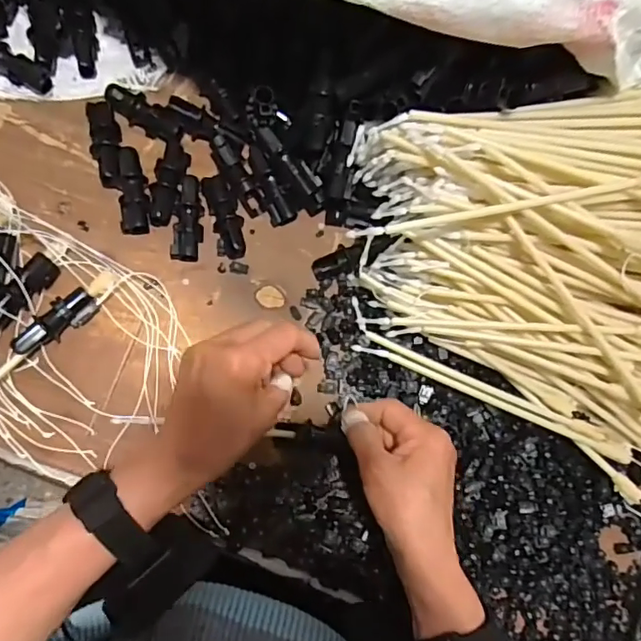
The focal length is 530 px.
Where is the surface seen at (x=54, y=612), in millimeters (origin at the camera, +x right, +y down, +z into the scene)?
(-145, 160, 272)

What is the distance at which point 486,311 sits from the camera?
42.9cm

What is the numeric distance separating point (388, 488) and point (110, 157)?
0.334 metres

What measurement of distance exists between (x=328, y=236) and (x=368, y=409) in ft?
0.535

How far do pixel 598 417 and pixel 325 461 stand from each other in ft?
0.725

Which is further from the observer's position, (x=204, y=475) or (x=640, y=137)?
(x=640, y=137)

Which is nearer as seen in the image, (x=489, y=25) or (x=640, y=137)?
(x=489, y=25)

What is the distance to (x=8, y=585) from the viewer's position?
264 millimetres

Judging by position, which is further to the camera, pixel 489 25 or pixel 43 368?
pixel 43 368

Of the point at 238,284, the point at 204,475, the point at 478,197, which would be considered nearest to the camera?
the point at 204,475

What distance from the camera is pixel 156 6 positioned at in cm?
44.4

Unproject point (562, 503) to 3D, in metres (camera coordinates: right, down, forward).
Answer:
(0.193, 0.149, 0.422)

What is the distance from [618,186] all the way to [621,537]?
0.277 meters

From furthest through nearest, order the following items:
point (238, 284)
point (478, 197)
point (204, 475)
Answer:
point (238, 284) > point (478, 197) > point (204, 475)

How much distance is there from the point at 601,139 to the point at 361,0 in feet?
0.684

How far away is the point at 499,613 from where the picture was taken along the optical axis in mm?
400

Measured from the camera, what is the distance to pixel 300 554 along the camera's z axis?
0.388 meters

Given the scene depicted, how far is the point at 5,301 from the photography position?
1.281ft

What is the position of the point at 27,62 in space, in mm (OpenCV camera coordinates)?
(-234, -202, 434)

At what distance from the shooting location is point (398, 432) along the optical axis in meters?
0.361

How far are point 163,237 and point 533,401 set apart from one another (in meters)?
0.329

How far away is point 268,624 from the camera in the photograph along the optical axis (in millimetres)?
364

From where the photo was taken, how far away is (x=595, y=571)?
0.417m
